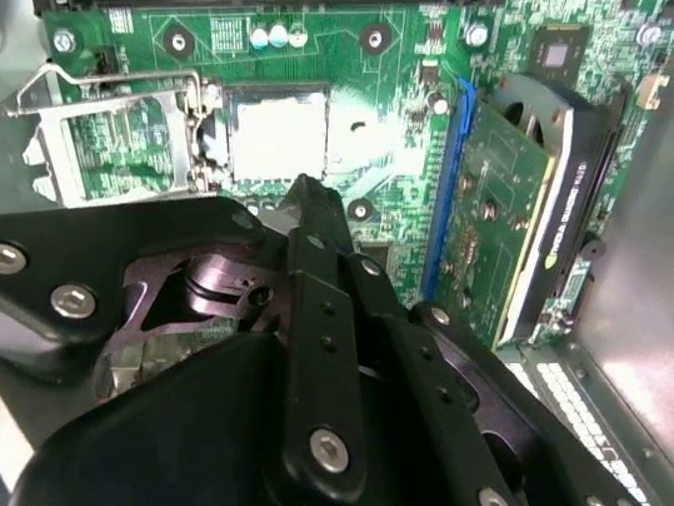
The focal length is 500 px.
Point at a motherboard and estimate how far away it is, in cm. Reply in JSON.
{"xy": [468, 89], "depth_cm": 18.4}
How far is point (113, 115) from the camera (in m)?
0.203
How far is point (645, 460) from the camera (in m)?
0.216
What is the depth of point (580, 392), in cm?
25.1
